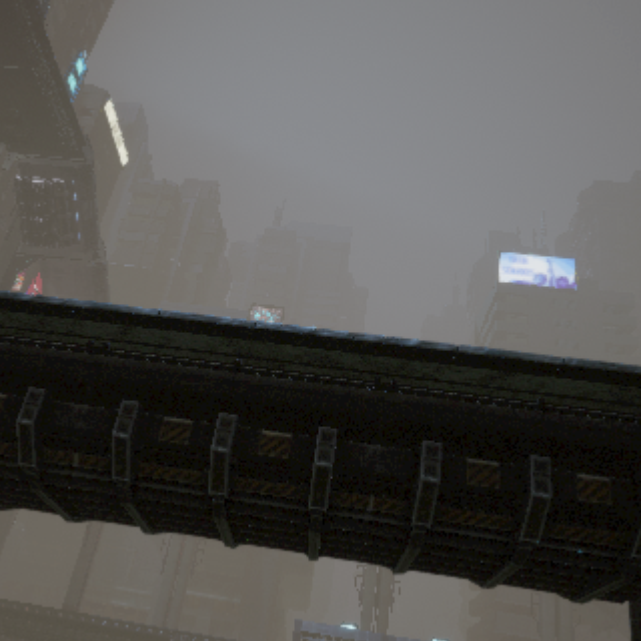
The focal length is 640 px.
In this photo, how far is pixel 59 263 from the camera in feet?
155

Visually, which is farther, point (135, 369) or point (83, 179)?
point (83, 179)

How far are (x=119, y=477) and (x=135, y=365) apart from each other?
5.03ft

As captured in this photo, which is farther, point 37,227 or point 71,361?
point 37,227

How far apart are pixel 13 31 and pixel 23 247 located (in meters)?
15.4

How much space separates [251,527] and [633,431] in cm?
524

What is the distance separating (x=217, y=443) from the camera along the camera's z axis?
805 centimetres

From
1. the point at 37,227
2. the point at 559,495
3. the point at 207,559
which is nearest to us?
the point at 559,495

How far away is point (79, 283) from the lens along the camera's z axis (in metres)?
47.6

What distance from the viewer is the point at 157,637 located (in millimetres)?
37408

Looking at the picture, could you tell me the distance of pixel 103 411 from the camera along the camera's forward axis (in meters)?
8.40

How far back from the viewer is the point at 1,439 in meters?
8.46

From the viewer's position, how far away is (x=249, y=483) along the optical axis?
8.17m

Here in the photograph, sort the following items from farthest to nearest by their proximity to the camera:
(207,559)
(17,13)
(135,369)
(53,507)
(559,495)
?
(207,559)
(17,13)
(53,507)
(135,369)
(559,495)

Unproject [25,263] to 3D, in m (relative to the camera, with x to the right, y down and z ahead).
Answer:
(-21.64, -3.91, 45.92)

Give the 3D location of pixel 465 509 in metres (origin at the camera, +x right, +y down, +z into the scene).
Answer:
(1.82, 2.45, 8.08)

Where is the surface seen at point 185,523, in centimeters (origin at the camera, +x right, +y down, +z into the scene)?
(-211, 317, 943)

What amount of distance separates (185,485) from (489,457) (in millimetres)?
4086

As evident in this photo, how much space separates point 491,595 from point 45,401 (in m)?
65.4

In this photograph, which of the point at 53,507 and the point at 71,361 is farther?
the point at 53,507

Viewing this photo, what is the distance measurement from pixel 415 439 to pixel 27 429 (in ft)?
17.0

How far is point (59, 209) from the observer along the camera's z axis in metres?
42.8

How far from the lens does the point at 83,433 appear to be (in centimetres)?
837
